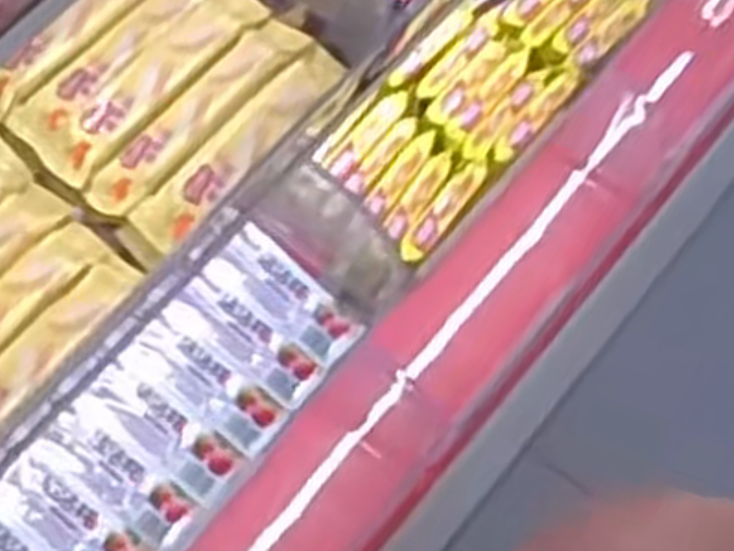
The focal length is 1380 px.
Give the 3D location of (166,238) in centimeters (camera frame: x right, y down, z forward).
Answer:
(-10.3, -1.9, 70.7)

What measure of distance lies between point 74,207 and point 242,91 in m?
0.11

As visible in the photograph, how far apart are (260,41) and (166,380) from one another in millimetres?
301

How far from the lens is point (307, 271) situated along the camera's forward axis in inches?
39.82

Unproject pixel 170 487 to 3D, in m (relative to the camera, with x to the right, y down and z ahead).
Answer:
(-0.133, 0.143, 0.931)

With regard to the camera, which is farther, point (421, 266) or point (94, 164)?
point (421, 266)

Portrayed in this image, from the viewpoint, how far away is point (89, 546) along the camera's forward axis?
2.889 feet

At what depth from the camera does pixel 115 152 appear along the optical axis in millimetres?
717

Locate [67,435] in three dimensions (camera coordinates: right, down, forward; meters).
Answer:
(-0.203, 0.109, 0.927)

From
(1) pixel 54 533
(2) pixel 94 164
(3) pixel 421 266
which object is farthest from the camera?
(3) pixel 421 266

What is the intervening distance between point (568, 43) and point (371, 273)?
23.9cm

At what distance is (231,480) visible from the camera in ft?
3.07

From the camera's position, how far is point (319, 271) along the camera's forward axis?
1.02m

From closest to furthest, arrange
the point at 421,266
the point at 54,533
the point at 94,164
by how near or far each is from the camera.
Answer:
the point at 94,164
the point at 54,533
the point at 421,266

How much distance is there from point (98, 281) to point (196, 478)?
10.68 inches

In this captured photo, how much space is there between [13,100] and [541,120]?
428 mm

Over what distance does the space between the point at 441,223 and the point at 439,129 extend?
7.0 centimetres

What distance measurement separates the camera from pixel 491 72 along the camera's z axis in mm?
1033

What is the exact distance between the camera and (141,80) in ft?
2.38

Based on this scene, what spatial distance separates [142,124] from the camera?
722 mm

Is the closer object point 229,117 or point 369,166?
point 229,117

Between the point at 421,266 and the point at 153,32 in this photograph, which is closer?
the point at 153,32

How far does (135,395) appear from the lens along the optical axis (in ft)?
3.10
